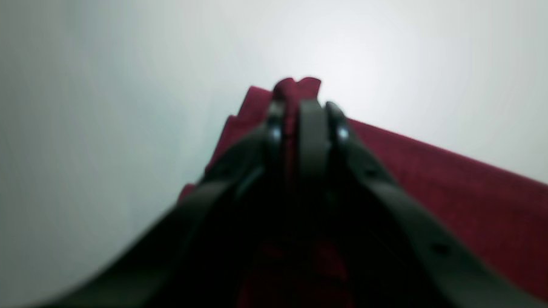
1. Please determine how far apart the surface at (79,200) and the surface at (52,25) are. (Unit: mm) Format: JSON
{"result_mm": 156}
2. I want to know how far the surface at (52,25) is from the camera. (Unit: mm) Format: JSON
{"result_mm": 286}
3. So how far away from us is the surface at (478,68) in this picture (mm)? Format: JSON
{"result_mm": 234}
